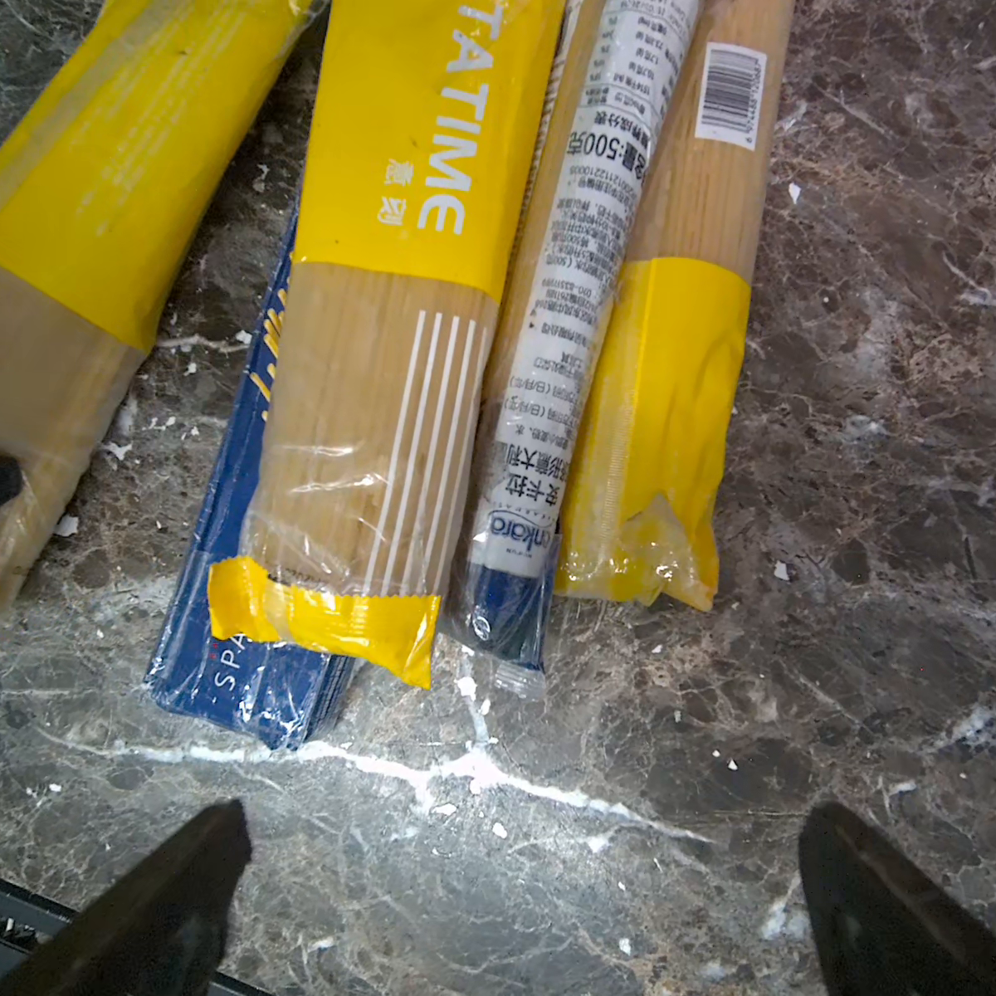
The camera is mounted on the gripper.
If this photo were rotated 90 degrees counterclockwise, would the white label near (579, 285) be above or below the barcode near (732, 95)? below
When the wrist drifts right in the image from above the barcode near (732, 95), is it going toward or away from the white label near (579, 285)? away from
